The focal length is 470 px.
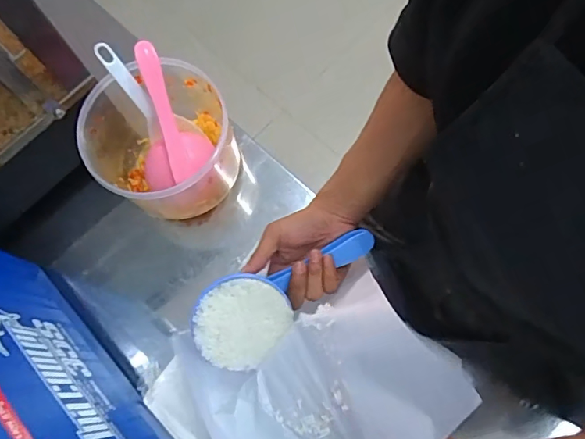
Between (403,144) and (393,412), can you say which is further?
(403,144)

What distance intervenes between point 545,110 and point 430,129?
0.696 ft

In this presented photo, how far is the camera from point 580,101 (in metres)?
0.222

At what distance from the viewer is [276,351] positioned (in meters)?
0.464

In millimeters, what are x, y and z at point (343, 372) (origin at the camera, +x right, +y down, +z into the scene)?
(45, 136, 416)

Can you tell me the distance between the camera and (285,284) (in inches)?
19.41

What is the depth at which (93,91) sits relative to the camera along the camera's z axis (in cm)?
53.4

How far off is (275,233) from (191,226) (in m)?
0.187

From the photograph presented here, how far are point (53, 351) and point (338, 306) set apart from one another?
260 mm

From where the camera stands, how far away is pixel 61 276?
0.633 meters

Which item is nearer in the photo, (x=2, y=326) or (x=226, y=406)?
(x=2, y=326)

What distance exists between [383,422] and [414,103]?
286mm

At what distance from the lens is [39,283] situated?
51.7 centimetres

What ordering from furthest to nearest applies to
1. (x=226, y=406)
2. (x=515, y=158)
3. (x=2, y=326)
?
(x=226, y=406)
(x=2, y=326)
(x=515, y=158)

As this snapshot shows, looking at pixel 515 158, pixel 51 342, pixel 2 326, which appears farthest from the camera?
pixel 51 342

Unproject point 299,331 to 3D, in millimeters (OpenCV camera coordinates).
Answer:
(7, 108, 454)

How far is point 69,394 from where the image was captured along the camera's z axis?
385 millimetres

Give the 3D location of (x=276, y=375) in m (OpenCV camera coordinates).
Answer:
(-0.016, 0.154, 0.463)

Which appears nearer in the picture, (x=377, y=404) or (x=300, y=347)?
(x=377, y=404)

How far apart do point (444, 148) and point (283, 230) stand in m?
0.234

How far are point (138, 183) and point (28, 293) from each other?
20.5 centimetres

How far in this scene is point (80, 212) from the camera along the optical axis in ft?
2.246

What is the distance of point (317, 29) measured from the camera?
154.9 centimetres
